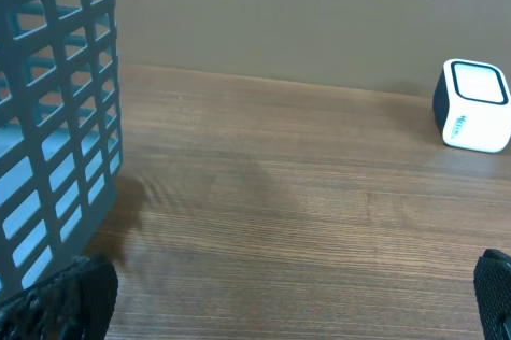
Could you work out how far sideways the hand needs to shift to line up with the small white barcode scanner, in mm?
Laterally, the small white barcode scanner lies away from the gripper tips by 230 millimetres to the right.
Along the gripper's forward direction, how far do the fingertips have left to the small white barcode scanner, in mm?
In the pointing direction, the distance still to close between the jaws and the small white barcode scanner is 357 millimetres.
